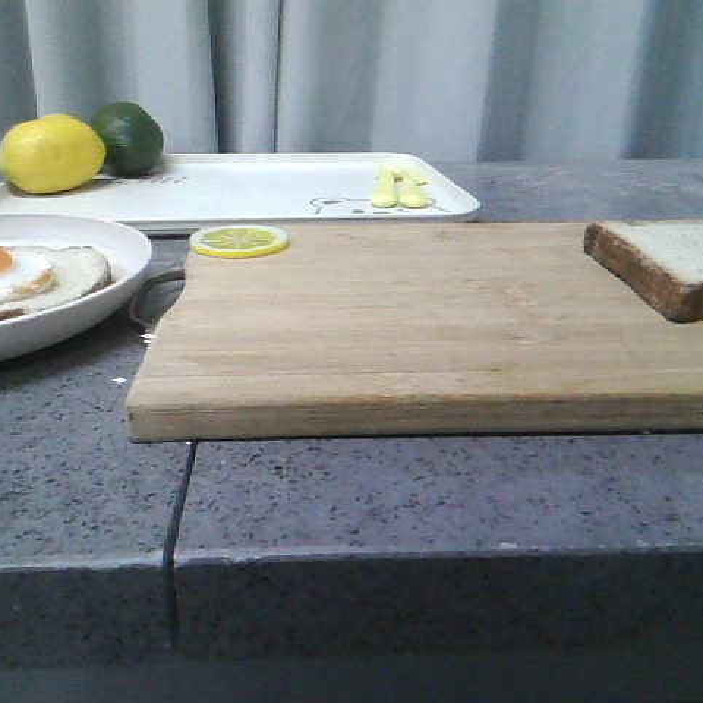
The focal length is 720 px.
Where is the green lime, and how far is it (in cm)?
(132, 139), 65.0 cm
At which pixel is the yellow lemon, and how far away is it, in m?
(41, 154), 0.583 m
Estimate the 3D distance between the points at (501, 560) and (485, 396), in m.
0.066
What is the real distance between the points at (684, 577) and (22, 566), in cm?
19.2
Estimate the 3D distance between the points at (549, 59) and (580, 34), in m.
0.043
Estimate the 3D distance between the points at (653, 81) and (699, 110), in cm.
8.0
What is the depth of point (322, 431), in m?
0.258
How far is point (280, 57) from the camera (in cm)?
75.4
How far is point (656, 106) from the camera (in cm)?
88.1
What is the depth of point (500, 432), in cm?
26.1
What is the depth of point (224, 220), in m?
0.494
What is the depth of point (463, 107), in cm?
78.9
